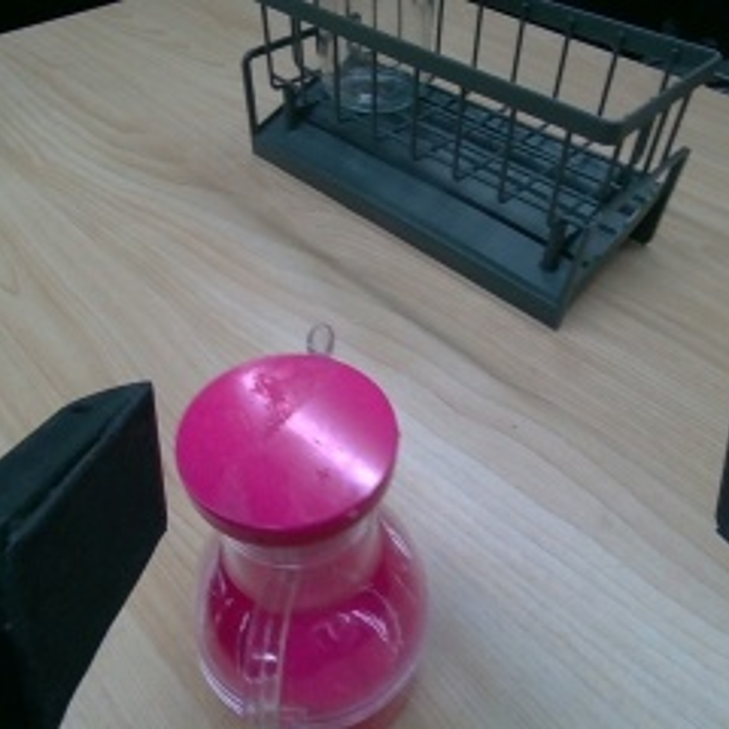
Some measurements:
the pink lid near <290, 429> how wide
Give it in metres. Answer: About 0.041 m
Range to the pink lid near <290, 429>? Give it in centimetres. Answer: About 12.7 cm
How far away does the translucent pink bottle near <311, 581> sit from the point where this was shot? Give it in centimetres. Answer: About 13.5 cm
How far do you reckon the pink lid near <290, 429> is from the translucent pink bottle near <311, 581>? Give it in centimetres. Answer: About 3.3 cm
